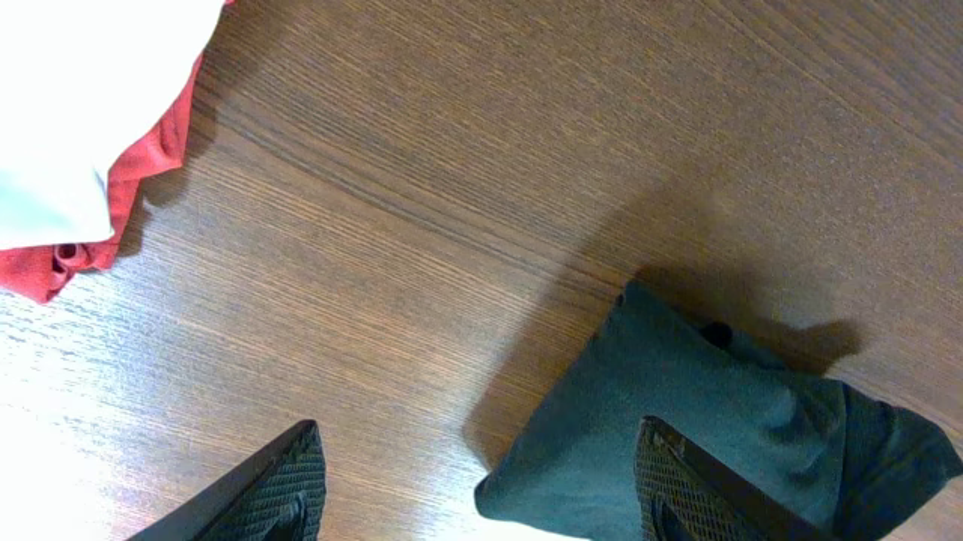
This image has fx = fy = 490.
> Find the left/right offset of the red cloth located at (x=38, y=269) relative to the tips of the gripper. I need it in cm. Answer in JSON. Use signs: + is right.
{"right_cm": -20.8}
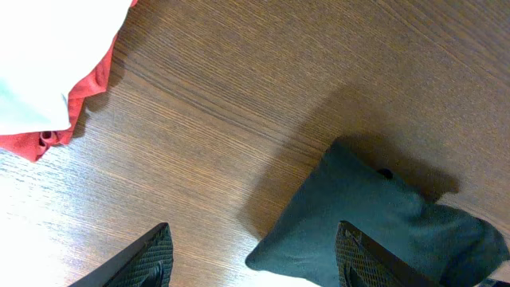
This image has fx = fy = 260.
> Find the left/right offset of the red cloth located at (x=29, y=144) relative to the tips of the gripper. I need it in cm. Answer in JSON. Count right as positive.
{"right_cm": -20.2}
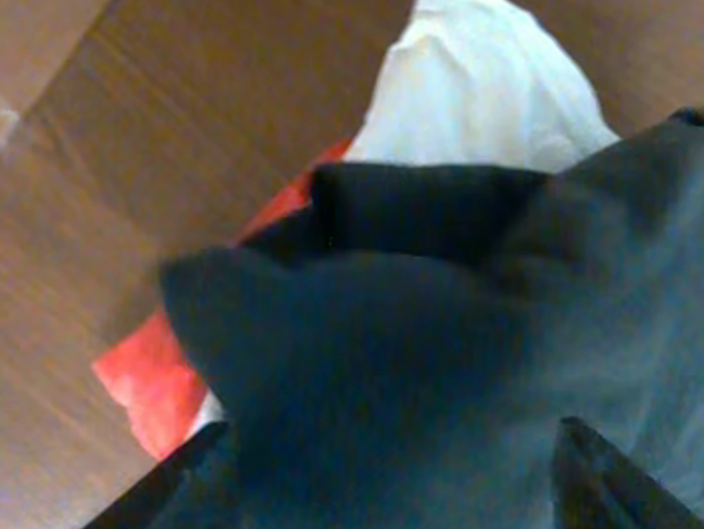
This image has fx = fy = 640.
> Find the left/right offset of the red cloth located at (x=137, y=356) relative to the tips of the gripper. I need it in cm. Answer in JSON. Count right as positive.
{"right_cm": -12.2}
